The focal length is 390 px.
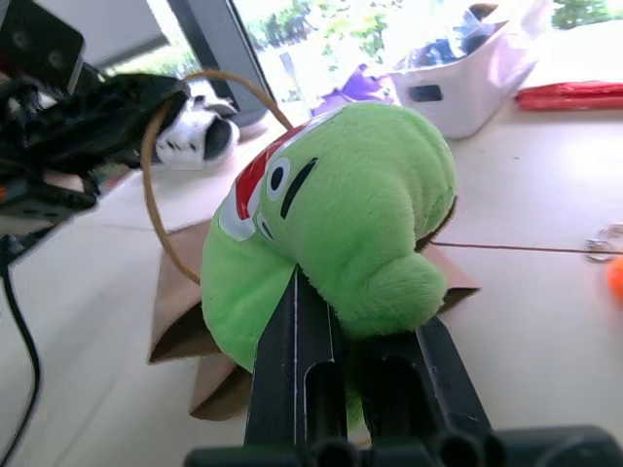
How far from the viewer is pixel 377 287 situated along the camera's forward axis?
0.062 m

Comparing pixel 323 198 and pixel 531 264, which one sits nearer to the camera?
pixel 323 198

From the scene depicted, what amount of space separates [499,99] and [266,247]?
17.50 inches

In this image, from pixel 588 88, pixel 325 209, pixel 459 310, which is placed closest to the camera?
pixel 325 209

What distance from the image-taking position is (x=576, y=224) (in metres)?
0.290

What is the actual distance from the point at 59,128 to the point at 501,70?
1.463 ft

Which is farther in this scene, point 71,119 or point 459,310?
point 459,310

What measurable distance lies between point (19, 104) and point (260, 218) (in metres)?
0.133

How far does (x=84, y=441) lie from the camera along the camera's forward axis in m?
0.293

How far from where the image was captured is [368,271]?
64 millimetres

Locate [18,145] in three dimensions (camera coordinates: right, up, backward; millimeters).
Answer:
(-120, 37, -159)

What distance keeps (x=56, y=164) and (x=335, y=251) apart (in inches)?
6.20

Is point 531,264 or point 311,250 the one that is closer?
point 311,250

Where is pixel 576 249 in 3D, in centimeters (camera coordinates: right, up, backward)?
(19.7, -1.1, -27.3)

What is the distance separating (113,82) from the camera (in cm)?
16.4

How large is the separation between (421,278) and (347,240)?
0.014 meters

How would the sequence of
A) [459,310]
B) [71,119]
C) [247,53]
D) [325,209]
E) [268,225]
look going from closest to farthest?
[325,209] → [268,225] → [71,119] → [459,310] → [247,53]

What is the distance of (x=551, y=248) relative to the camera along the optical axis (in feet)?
0.924

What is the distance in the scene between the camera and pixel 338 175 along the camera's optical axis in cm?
7.3

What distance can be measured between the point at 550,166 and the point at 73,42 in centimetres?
38.0

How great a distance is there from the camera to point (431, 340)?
6.3cm

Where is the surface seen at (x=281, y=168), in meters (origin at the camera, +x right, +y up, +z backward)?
(-0.005, 0.016, -0.093)

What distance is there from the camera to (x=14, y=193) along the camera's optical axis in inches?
6.27
